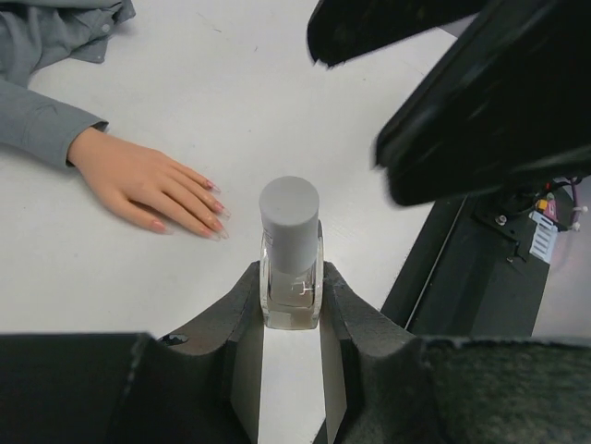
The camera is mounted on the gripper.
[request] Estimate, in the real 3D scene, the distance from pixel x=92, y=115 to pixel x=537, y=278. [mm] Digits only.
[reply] 584
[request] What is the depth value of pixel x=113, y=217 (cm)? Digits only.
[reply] 40
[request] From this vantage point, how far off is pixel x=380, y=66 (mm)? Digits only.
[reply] 585
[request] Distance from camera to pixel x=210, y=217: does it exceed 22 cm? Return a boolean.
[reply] true
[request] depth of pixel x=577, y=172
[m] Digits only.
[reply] 0.05
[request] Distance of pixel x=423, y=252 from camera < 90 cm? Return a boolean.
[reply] true
